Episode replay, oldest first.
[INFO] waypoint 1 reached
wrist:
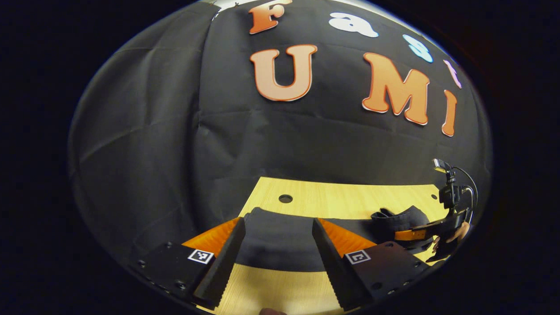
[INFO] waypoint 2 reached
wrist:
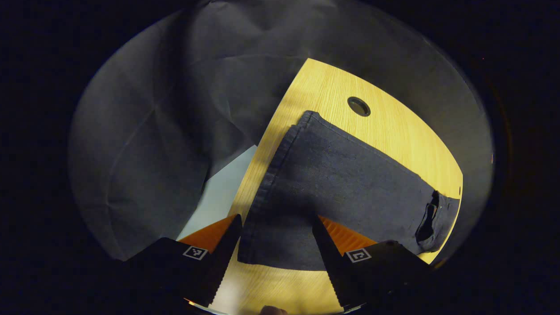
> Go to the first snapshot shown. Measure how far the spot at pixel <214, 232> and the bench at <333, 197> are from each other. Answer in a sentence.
Going straight from the spot at pixel <214, 232> to the bench at <333, 197> covers 54.9 centimeters.
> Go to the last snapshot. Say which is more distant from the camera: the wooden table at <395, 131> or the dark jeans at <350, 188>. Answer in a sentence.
Of the wooden table at <395, 131> and the dark jeans at <350, 188>, the one sitting further away is the wooden table.
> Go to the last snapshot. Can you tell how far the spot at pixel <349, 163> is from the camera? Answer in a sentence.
The range from the camera to the spot at pixel <349, 163> is 20.7 centimeters.
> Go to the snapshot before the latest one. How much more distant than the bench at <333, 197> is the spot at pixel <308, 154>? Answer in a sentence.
The additional distance from the camera to the spot at pixel <308, 154>, beyond the bench at <333, 197>, is 9.6 centimeters.
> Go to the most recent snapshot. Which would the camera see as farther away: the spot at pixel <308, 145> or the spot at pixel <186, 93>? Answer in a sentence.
Between the spot at pixel <186, 93> and the spot at pixel <308, 145>, the one that lies farther from the camera is the spot at pixel <186, 93>.
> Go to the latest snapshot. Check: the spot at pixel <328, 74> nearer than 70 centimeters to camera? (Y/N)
Y
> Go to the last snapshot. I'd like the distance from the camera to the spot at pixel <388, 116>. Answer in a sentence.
The estimated depth of the spot at pixel <388, 116> from the camera is 28.4 centimeters.
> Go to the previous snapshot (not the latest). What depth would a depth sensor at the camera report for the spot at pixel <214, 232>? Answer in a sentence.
The z-distance from the camera to the spot at pixel <214, 232> is 10.3 centimeters.
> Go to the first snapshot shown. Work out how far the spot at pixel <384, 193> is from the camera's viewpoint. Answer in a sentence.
From the lens, the spot at pixel <384, 193> is about 55.1 centimeters away.
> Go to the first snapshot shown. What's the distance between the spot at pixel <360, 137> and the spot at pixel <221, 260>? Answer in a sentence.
distance from the spot at pixel <360, 137> to the spot at pixel <221, 260> is roughly 62.5 centimeters
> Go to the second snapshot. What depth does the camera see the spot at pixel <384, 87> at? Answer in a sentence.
The distance between the lens and the spot at pixel <384, 87> is 30.9 centimeters.
